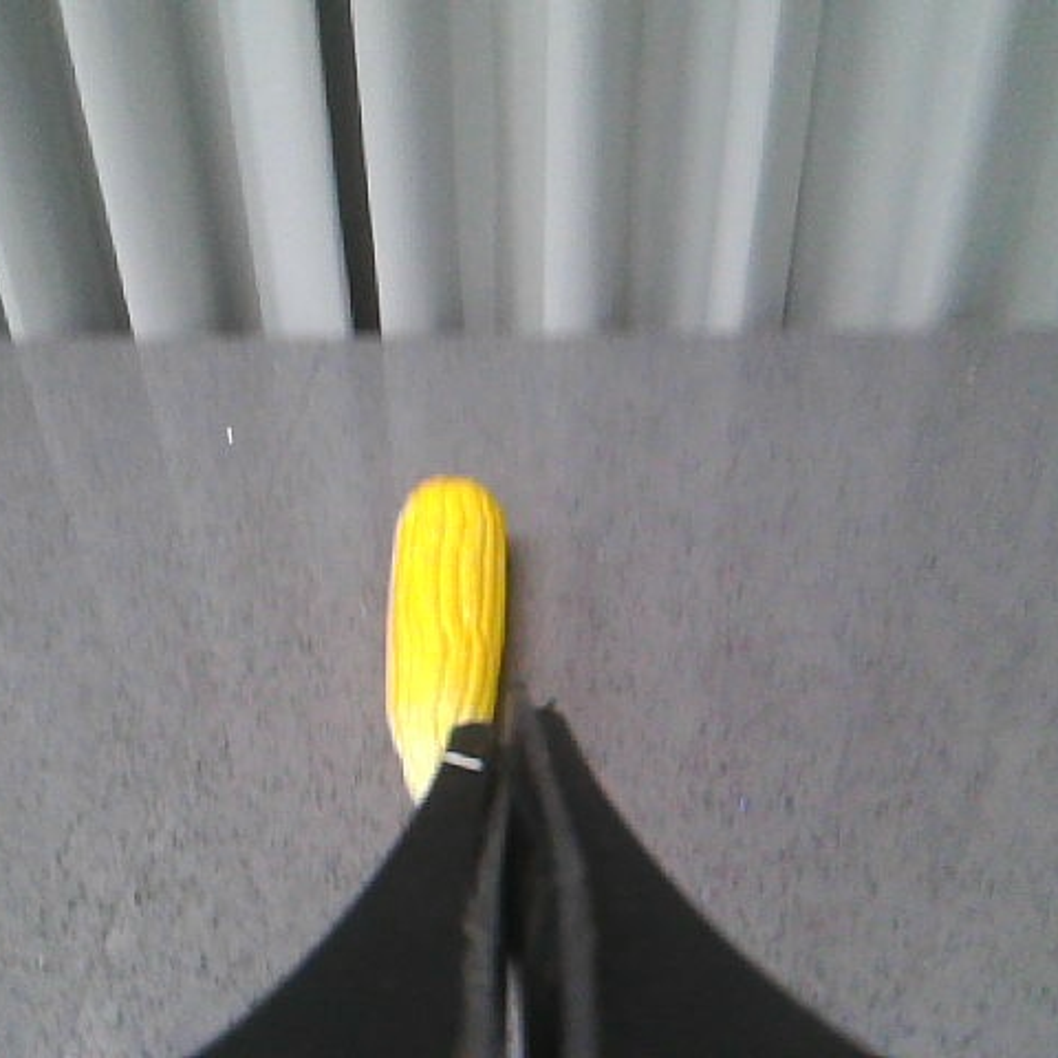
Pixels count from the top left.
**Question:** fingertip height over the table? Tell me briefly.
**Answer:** The drop is 230 mm.

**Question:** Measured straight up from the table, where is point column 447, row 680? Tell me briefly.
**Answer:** It's 39 mm up.

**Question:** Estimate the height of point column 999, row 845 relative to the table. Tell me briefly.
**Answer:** It's 0 mm up.

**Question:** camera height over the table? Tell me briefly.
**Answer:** The camera is at 322 mm.

